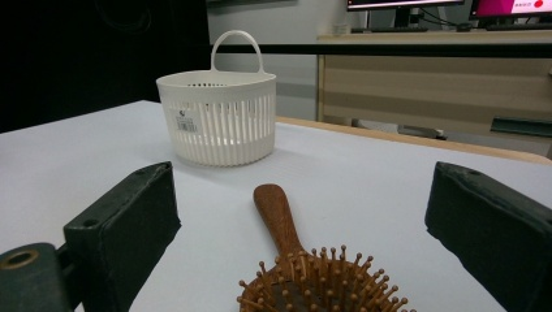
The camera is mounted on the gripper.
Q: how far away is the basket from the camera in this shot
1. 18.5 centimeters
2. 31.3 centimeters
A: 2. 31.3 centimeters
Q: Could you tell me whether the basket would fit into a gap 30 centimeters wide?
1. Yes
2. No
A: 1. Yes
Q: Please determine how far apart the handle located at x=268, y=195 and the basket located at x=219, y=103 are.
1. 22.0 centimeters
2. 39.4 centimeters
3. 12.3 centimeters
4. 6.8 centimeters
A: 3. 12.3 centimeters
